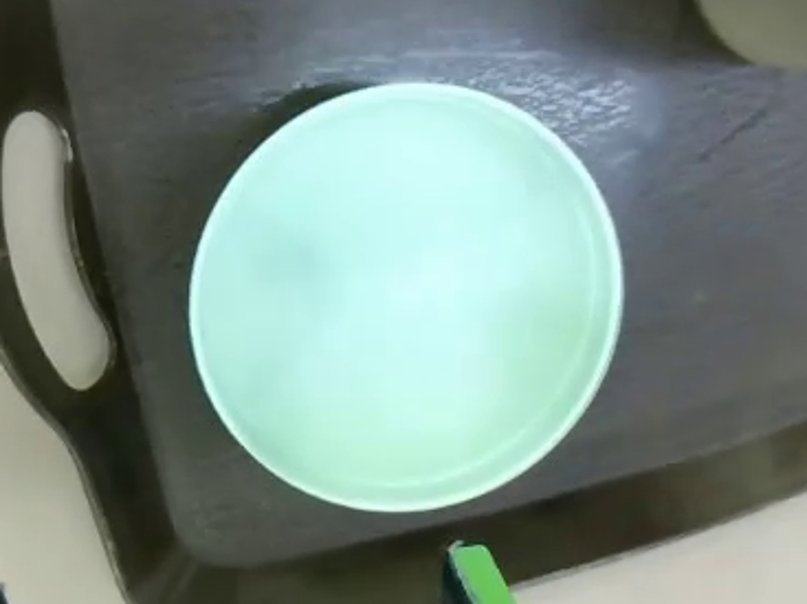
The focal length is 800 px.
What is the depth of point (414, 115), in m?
0.203
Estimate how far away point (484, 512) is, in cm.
28.2
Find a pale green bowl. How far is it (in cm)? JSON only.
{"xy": [405, 315], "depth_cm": 25.2}
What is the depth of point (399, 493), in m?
0.217
